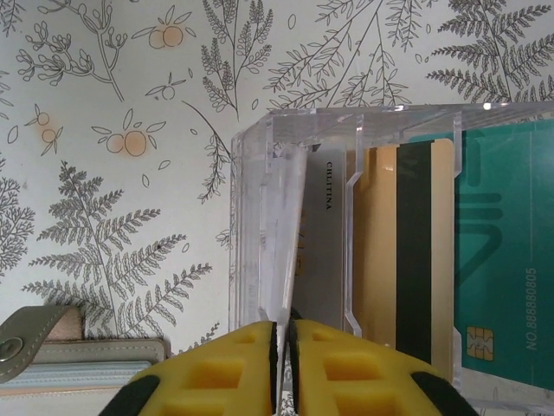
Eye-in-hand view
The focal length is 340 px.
Is the gripper's right side, from the camera's view, the side facing the teal credit card located at <505, 184>? -> Yes.
Which side edge of the frame is the teal credit card located at <505, 184> closest to: right or left? -> Right.
